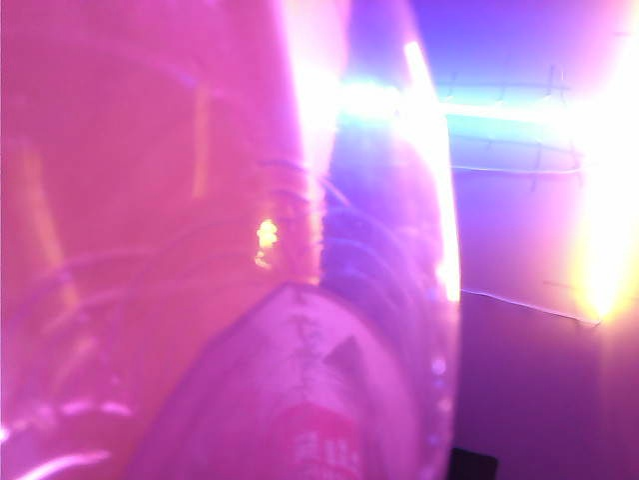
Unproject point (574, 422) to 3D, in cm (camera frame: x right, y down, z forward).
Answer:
(83.5, 61.5, 152.7)

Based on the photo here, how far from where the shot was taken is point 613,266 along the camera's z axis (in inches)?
57.63

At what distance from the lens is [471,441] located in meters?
1.616

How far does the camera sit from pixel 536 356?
1554mm

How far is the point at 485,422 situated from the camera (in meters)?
1.602

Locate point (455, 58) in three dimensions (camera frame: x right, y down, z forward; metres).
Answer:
(0.435, -0.599, 1.519)

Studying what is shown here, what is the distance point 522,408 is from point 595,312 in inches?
15.99

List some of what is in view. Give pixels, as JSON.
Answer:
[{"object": "mineral water bottle", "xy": [301, 301]}]

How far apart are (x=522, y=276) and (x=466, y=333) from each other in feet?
0.898

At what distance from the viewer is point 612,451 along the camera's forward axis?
4.887 ft

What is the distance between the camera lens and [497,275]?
5.140 feet

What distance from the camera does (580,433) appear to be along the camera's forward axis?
1522 millimetres

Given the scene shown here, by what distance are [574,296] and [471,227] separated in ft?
1.300

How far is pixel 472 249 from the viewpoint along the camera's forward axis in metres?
1.581

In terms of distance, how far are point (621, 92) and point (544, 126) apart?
0.232m
